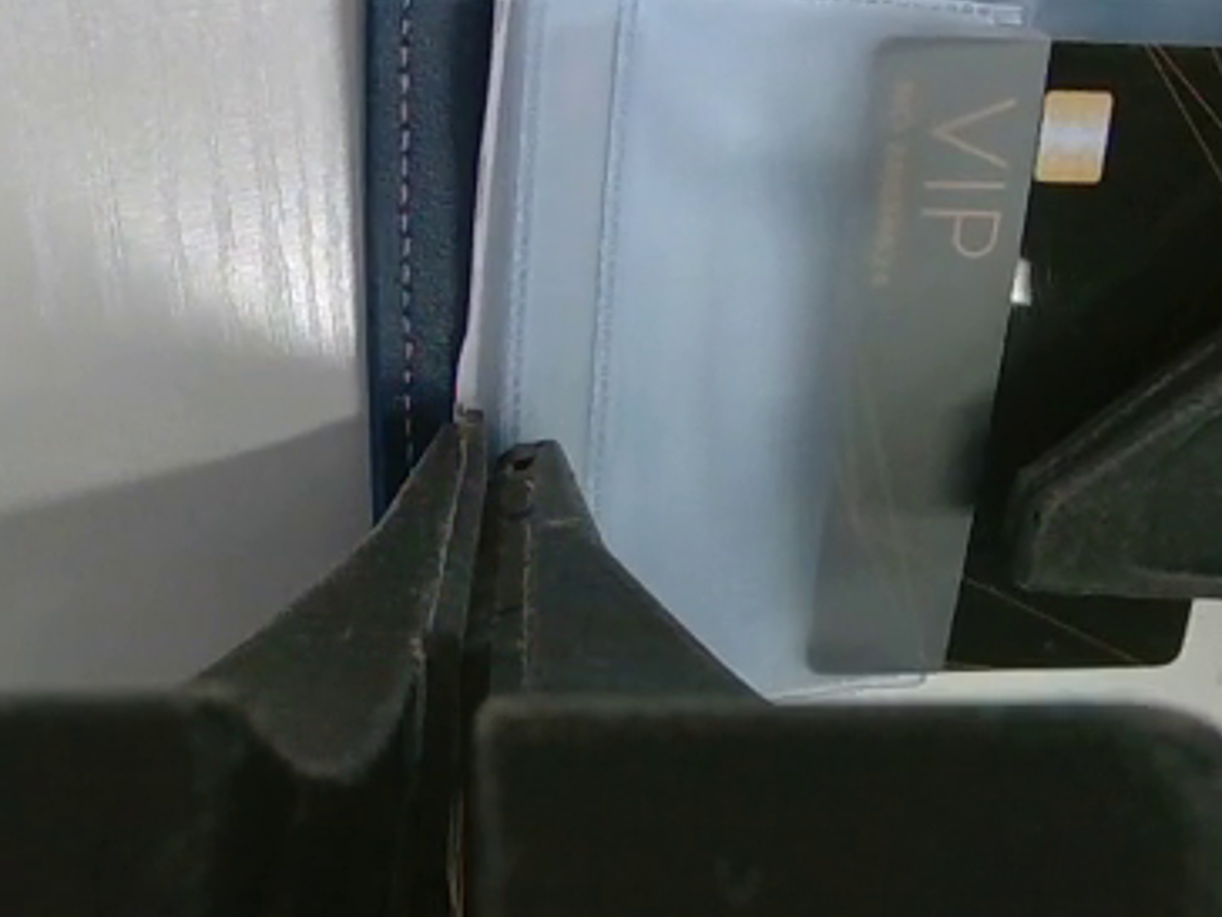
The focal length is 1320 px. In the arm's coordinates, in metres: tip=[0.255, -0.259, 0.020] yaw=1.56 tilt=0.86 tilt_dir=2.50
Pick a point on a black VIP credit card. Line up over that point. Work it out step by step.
Black VIP credit card: at (1153, 169)
Spot straight below the gripper: (478, 452)
Gap right in the image ≈ 0.072 m
Gap up in the image ≈ 0.032 m
Image right, in the arm's axes = (cos(yaw), sin(yaw)) = (cos(1.56), sin(1.56)) = (0.011, 1.000)
Image up, in the arm's axes = (-sin(yaw), cos(yaw)) = (-1.000, 0.011)
Move = gap right × image right + gap up × image up = 0.072 × (0.011, 1.000) + 0.032 × (-1.000, 0.011) = (-0.031, 0.072) m
New position = tip + move = (0.255, -0.259) + (-0.031, 0.072) = (0.224, -0.187) m
Length of the move = √((-0.031)² + 0.072²) = 0.078 m
Lined up before moving (within 0.02 m)? 0.078 ≥ 0.02, so no
